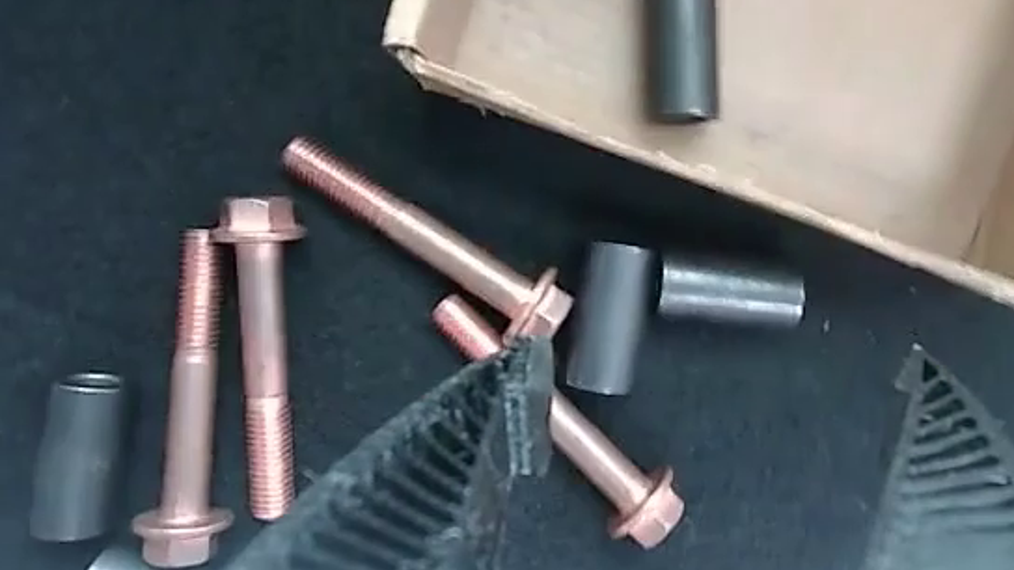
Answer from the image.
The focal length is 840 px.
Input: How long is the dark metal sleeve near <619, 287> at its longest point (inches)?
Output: 1.4 in.
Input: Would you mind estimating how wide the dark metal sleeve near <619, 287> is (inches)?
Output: 0.6 in.
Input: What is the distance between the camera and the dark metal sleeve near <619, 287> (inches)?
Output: 7.6 in.
